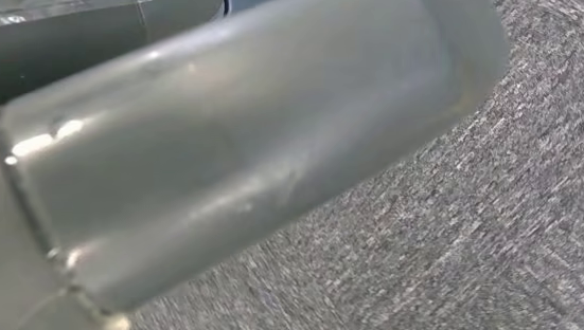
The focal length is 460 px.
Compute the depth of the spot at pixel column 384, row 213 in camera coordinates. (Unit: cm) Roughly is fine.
About 65cm.
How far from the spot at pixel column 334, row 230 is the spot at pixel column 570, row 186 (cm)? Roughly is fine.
About 32cm.
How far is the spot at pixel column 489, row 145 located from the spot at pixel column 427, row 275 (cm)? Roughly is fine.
About 19cm.
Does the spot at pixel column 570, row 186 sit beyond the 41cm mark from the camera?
Yes.
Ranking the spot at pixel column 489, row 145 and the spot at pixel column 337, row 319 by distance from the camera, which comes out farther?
The spot at pixel column 337, row 319.
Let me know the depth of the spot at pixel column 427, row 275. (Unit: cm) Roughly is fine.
About 61cm.
